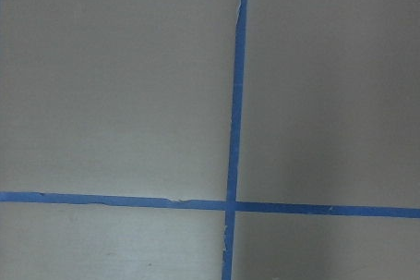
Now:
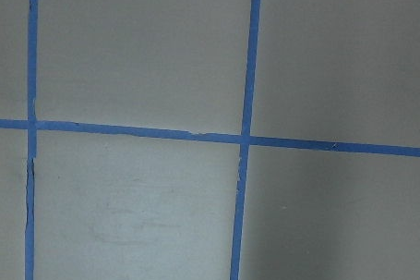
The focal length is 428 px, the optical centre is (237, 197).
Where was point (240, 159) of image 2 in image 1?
[226, 227]
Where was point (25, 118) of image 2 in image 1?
out of view
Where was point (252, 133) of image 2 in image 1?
[238, 198]
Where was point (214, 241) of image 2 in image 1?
out of view
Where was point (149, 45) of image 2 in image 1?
[120, 106]
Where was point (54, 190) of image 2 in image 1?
[19, 268]
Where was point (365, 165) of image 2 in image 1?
[365, 230]
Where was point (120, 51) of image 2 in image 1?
[89, 113]
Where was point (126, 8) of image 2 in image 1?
[94, 66]
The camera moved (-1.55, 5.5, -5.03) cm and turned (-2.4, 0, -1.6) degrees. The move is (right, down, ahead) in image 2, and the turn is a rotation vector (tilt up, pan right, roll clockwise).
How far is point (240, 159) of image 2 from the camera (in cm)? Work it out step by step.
In image 1: (226, 227)
Lens distortion: small
With the camera's turn undone = (226, 227) rotated by (2.4, 0, 1.6) degrees = (225, 209)
Disparity in y = 209 - 159 = 50 px
Pixels from centre = 209 - 197 = 12 px
Depth = (focal length * move down - pixels from centre * move ahead) / disparity = (428 * 5.5 - 12 * (-5.03)) / 50 = (2354 - (-60.36)) / 50 = 2414.36 / 50 = 48.3 cm
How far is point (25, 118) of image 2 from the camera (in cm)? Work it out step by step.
In image 1: out of view, so can't triangulate
Estimated depth ~ 47.9 cm
